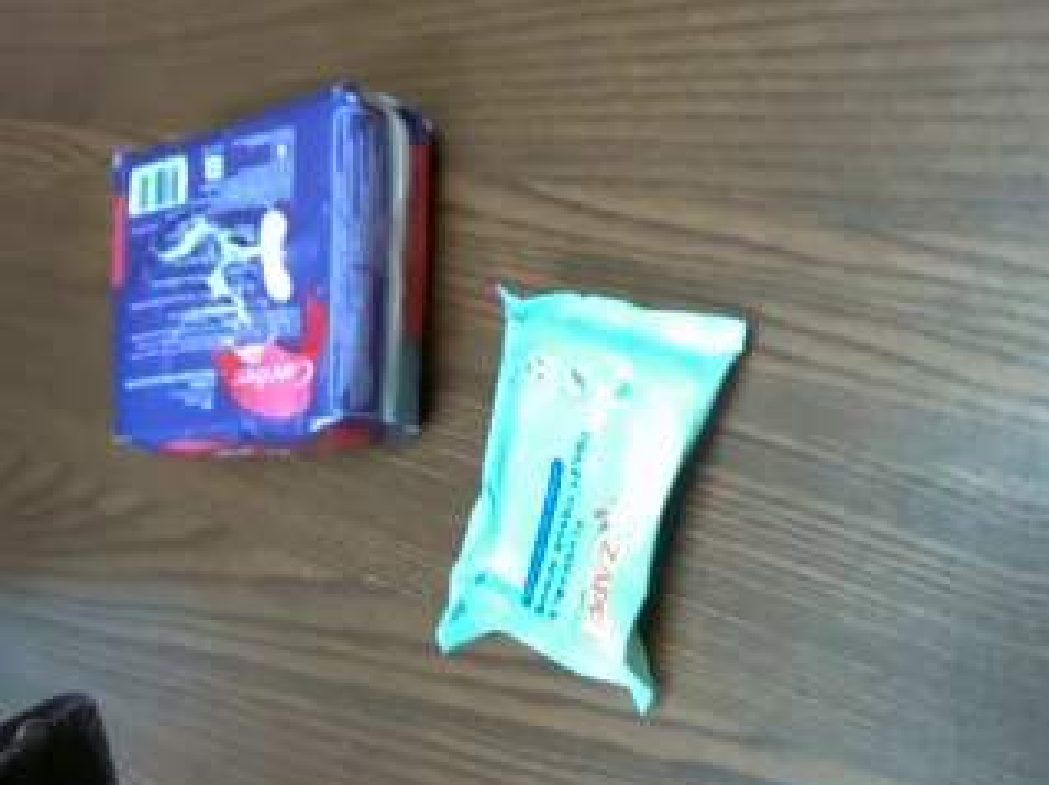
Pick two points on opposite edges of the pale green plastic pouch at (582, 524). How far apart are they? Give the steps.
Real span ≈ 12.0 cm
Opposite edges: (556, 660), (626, 304)
Span in the image = √((626 − 556)² + (660 − 304)²) = 363 px
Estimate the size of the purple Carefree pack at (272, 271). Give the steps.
Real span ≈ 12.2 cm
Opposite edges: (272, 113), (272, 453)
Span in the image = 453 − 113 = 340 px
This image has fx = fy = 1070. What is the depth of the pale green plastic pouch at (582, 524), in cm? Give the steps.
Distance = focal length × real span ÷ span in the image = 1070 × 12.0 ÷ 363 = 35.4 cm
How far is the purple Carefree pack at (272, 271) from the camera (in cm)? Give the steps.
Distance = focal length × real span ÷ span in the image = 1070 × 12.2 ÷ 340 = 38.4 cm
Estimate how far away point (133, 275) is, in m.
0.411
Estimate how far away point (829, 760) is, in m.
0.329
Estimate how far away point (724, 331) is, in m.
0.347
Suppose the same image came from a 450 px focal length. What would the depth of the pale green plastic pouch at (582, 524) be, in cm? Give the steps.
Distance = focal length × real span ÷ span in the image = 450 × 12.0 ÷ 363 = 14.9 cm
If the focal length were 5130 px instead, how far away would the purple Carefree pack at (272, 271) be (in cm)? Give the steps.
Distance = focal length × real span ÷ span in the image = 5130 × 12.2 ÷ 340 = 184.1 cm
